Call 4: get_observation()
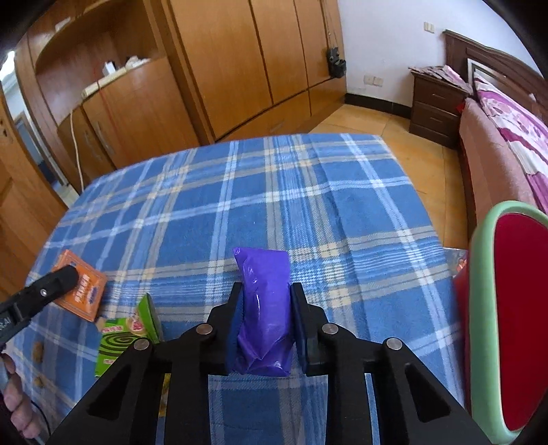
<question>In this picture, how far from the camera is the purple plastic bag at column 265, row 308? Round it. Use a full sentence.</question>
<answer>From the viewpoint of this photo, the purple plastic bag at column 265, row 308 is 0.10 metres away.</answer>
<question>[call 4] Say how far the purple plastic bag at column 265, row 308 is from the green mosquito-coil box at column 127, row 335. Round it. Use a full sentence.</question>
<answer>The segment joining the purple plastic bag at column 265, row 308 and the green mosquito-coil box at column 127, row 335 has a length of 0.11 metres.</answer>
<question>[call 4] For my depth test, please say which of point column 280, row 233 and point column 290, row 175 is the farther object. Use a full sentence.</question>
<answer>Between point column 280, row 233 and point column 290, row 175, the more distant from the lens is point column 290, row 175.</answer>
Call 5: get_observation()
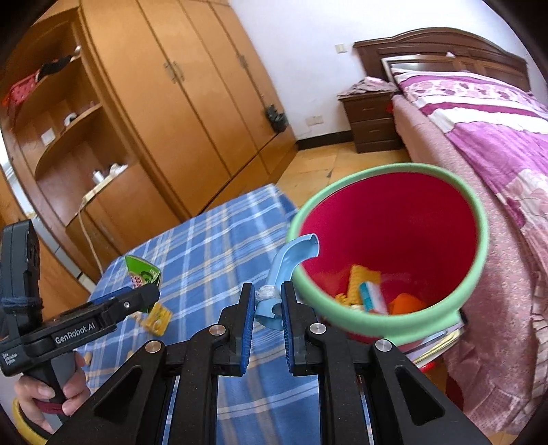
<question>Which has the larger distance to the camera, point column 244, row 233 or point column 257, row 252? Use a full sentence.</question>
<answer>Between point column 244, row 233 and point column 257, row 252, the more distant from the lens is point column 244, row 233.</answer>
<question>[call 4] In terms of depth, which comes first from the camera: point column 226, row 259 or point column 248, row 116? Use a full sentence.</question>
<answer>Between point column 248, row 116 and point column 226, row 259, the nearer to the camera turns out to be point column 226, row 259.</answer>
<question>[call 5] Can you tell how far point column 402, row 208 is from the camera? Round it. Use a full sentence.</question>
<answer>The camera sees point column 402, row 208 at a depth of 0.29 metres.</answer>
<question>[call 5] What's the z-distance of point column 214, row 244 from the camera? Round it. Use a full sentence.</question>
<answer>Point column 214, row 244 has a depth from the camera of 0.37 metres.</answer>
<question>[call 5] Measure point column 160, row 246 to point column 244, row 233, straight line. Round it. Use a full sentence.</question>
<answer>Measured in 3D, the distance from point column 160, row 246 to point column 244, row 233 is 0.24 metres.</answer>
